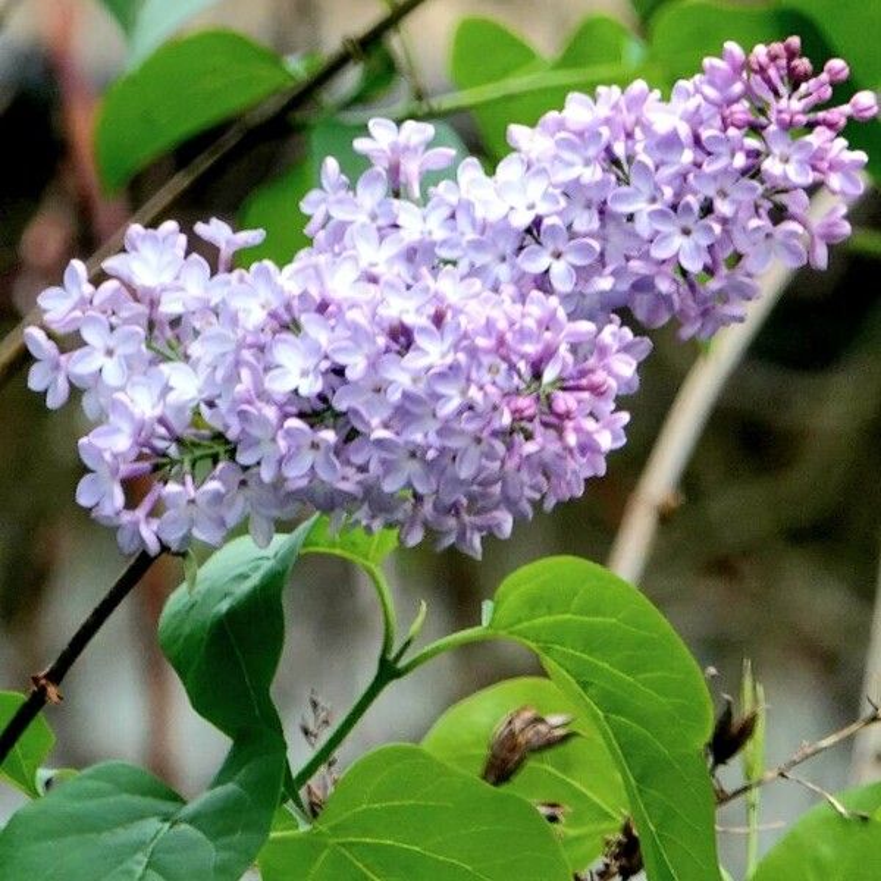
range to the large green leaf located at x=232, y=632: 19.0 inches
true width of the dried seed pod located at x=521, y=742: 0.3 inches
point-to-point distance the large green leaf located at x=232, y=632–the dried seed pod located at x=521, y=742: 2.5 inches
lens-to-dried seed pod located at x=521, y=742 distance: 20.1 inches
